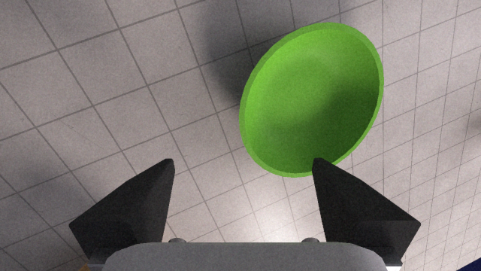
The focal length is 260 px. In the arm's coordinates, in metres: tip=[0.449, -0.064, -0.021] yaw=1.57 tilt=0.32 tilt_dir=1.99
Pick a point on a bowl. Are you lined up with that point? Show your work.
Bowl: pixel (311, 98)
Where the gripper would land: (221, 126)
Error right in the image ≈ 0.055 m
Error up in the image ≈ 0.013 m
Image right, in the arm's axes = (cos(yaw), sin(yaw)) = (cos(1.57), sin(1.57)) = (0.001, 1.000)
Image up, in the arm's axes = (-sin(yaw), cos(yaw)) = (-1.000, 0.001)
Move = error right × image right + error up × image up = 0.055 × (0.001, 1.000) + 0.013 × (-1.000, 0.001) = (-0.013, 0.055) m
Goal = tip + move = (0.449, -0.064) + (-0.013, 0.055) = (0.436, -0.009) m
Distance to move = √((-0.013)² + 0.055²) = 0.057 m
Lined up (within 0.02 m)? 0.057 ≥ 0.02, so no
